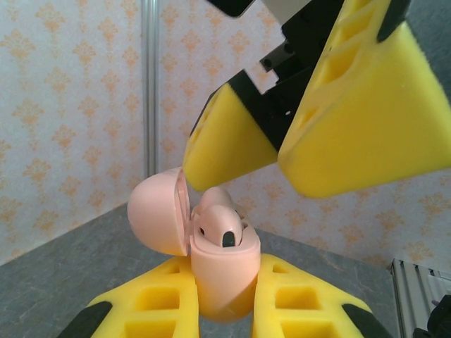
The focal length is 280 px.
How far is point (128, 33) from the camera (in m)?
0.728
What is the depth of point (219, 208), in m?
0.081
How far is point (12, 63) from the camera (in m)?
0.512
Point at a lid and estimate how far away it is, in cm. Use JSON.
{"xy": [158, 203], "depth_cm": 7.2}
